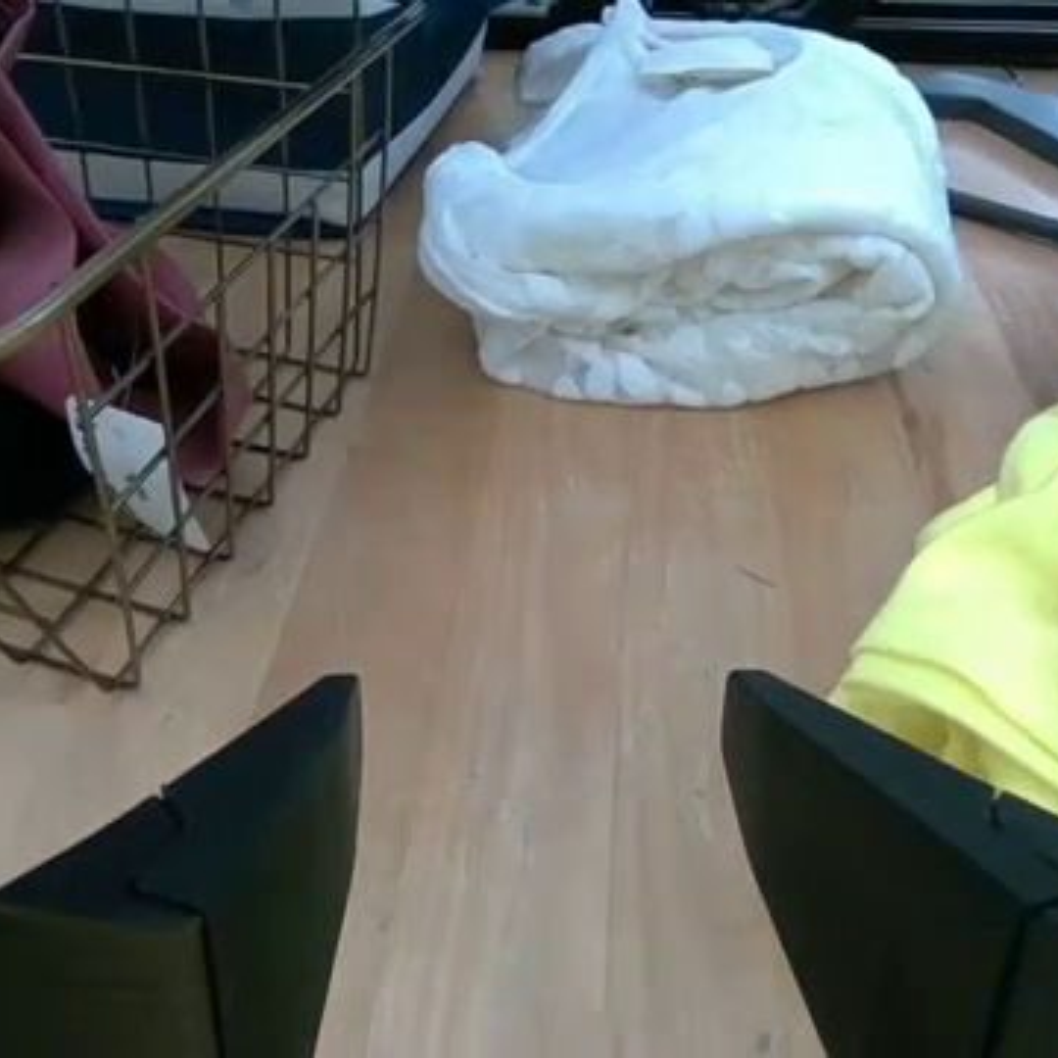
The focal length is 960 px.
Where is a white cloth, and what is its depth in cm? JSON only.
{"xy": [692, 207], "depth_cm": 29.1}
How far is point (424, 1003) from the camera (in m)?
0.193
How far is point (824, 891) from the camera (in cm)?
8.2
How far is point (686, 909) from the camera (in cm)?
20.6
